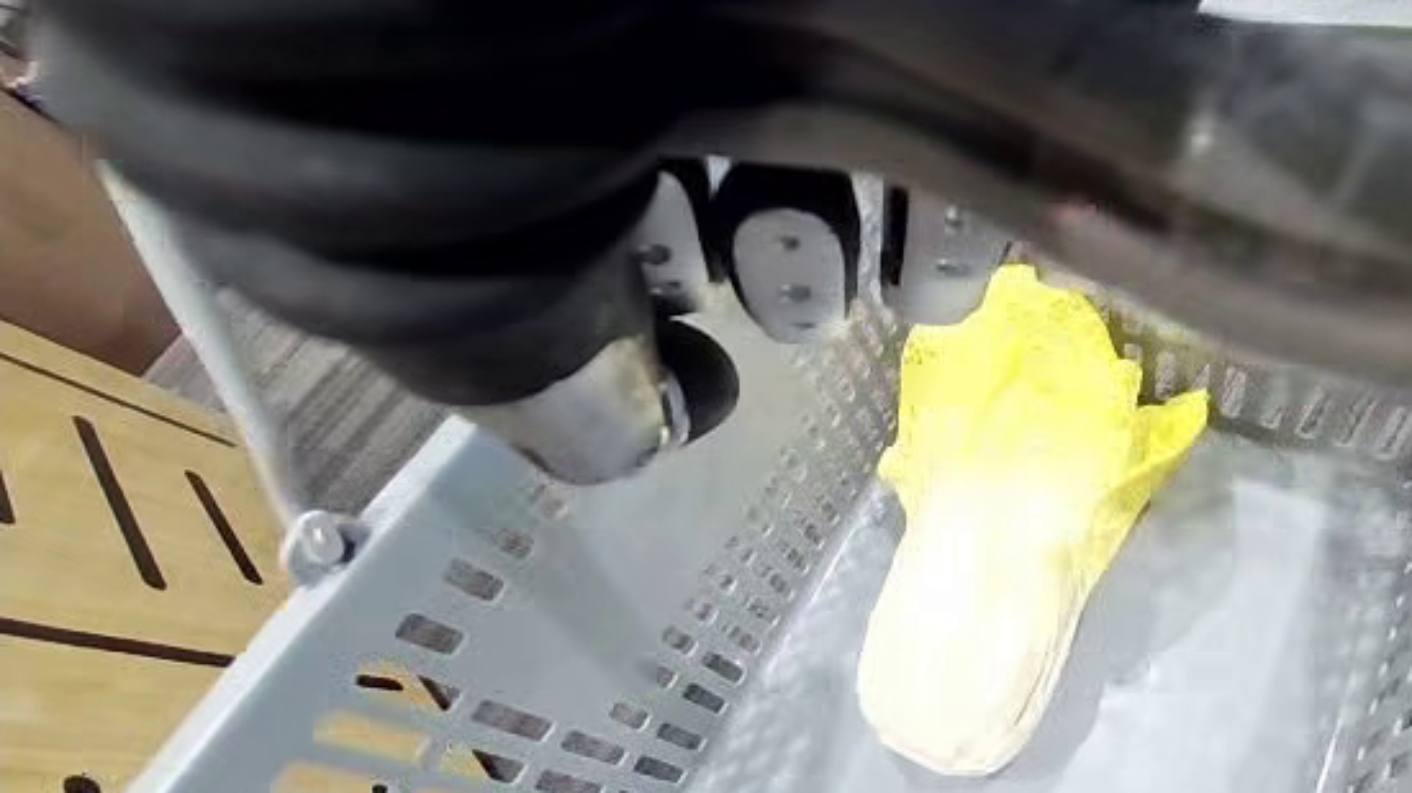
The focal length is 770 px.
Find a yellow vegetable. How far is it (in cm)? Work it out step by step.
Location: (1023, 465)
Edges: (868, 718), (1095, 312)
Size in pixels = √((1095 − 868)² + (718 − 312)²) = 465 px
Real size ≈ 17.5 cm
Distance = focal length × real size / size in pixels = 770 × 17.5 / 465 = 29.0 cm
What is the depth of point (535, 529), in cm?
21.0
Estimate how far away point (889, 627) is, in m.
0.29
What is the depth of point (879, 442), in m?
0.35
